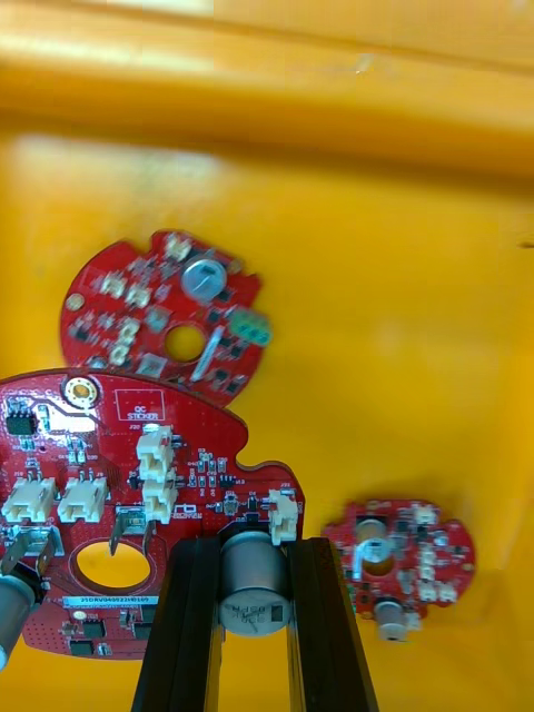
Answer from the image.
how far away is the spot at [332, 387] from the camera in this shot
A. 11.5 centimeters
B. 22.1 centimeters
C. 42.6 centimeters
B
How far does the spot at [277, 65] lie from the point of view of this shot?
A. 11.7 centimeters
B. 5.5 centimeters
A
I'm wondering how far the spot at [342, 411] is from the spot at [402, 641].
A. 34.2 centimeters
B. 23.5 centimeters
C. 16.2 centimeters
C
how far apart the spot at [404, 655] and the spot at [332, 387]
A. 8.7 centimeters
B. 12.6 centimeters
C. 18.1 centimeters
C
